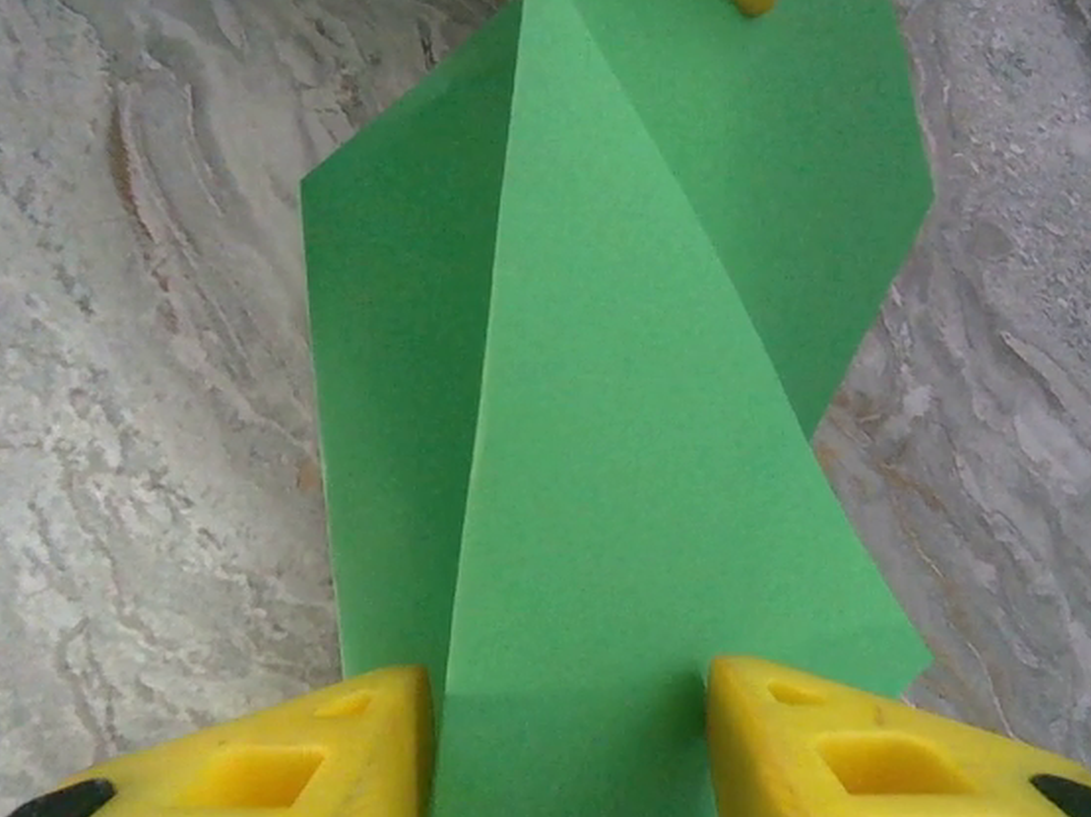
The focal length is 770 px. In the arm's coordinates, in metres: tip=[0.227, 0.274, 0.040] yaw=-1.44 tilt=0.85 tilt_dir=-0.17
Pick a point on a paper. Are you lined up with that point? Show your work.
Paper: pixel (621, 426)
Spot straight below the gripper: (572, 699)
Error right in the picture ~ 0.000 m
Error up in the picture ~ 0.028 m
Picture right, in the arm's axes = (cos(yaw), sin(yaw)) = (cos(-1.44), sin(-1.44)) = (0.130, -0.991)
Picture up, in the arm's axes = (-sin(yaw), cos(yaw)) = (0.991, 0.130)
Move = error right * picture right + error up * picture up = 0.000 * (0.130, -0.991) + 0.028 * (0.991, 0.130) = (0.028, 0.004) m
Goal = tip + move = (0.227, 0.274) + (0.028, 0.004) = (0.255, 0.278) m
Distance to move = sqrt(0.028**2 + 0.004**2) = 0.028 m
Lined up (within 0.02 m)? 0.028 >= 0.02, so no
